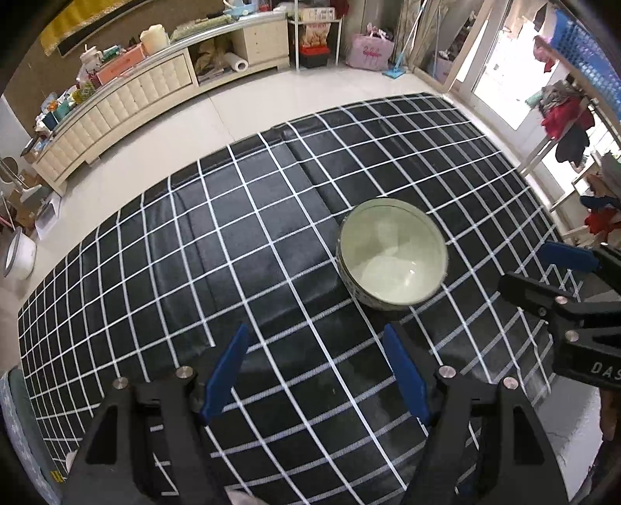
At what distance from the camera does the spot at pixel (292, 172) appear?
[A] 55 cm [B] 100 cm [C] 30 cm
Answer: [C] 30 cm
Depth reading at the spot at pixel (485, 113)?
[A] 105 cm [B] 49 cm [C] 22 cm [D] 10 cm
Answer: [A] 105 cm
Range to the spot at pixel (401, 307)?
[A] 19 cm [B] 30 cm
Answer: [A] 19 cm
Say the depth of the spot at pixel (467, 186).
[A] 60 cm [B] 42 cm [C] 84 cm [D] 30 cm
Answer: [D] 30 cm
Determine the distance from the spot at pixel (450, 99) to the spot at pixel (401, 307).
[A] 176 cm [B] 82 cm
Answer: [A] 176 cm
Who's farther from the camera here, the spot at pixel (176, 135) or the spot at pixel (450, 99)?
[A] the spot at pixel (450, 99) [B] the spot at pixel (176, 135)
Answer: [A] the spot at pixel (450, 99)
